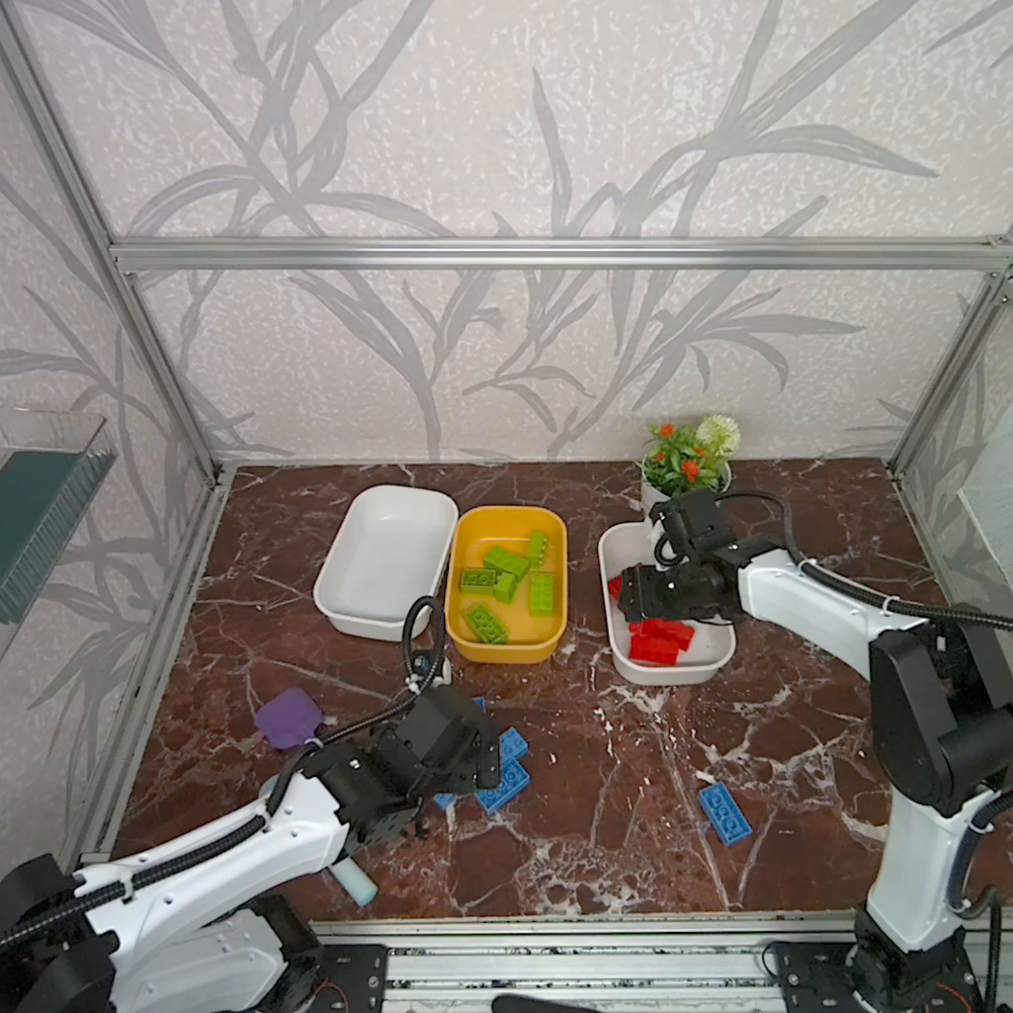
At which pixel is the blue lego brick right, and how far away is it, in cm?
(727, 819), 84.3 cm
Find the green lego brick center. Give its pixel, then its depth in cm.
(488, 628), 100.2 cm
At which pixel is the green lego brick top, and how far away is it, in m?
(515, 562), 1.082 m
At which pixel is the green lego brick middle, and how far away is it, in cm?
(543, 601), 103.3 cm
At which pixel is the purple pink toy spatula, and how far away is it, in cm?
(291, 718), 94.1 cm
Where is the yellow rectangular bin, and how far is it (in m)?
(508, 605), 1.048 m
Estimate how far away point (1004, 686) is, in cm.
52.8
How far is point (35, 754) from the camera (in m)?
0.850
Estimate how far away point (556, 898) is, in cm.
80.7
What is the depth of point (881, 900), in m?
0.651
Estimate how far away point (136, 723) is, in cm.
96.1
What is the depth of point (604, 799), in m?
0.880
